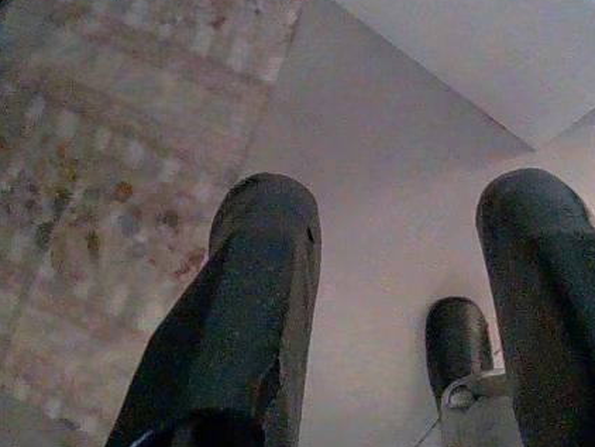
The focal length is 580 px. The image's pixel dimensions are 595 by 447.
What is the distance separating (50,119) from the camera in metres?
0.751

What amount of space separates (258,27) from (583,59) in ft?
1.533

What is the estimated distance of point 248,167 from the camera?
0.681 m

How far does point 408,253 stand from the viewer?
24.96 inches

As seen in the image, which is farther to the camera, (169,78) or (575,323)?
(169,78)

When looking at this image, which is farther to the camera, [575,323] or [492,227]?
[492,227]

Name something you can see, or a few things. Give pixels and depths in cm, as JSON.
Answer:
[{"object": "patterned rug", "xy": [92, 168], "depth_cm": 73.5}]

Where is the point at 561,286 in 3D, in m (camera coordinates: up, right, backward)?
(-0.008, 0.031, -0.066)

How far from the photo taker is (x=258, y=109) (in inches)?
26.60

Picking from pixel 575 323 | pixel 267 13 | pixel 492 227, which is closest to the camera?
pixel 575 323

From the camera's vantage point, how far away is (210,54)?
69.1 cm

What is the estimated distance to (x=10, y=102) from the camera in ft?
2.514

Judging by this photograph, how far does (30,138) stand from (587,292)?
2.611ft

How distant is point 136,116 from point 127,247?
160 mm

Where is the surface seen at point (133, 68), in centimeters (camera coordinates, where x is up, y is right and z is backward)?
(19.2, -20.1, -71.9)

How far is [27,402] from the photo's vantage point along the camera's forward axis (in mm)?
763

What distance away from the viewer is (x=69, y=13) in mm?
742

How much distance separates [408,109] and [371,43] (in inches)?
3.47
